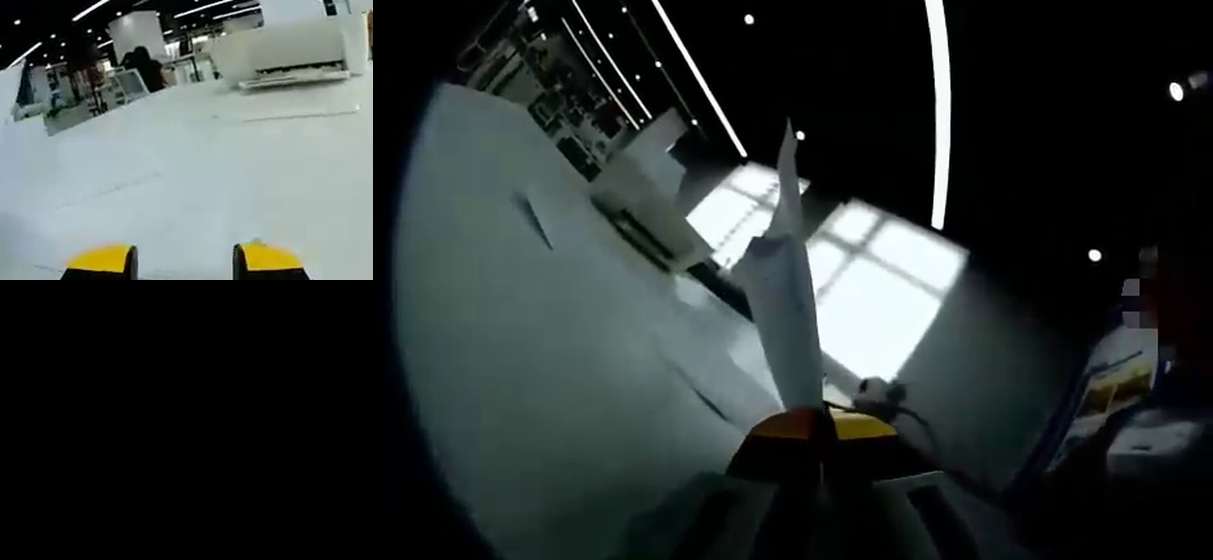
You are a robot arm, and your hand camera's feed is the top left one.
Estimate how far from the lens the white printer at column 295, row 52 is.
About 599 millimetres
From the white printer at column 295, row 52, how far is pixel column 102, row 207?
About 584 millimetres
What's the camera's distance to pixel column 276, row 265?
About 84 millimetres
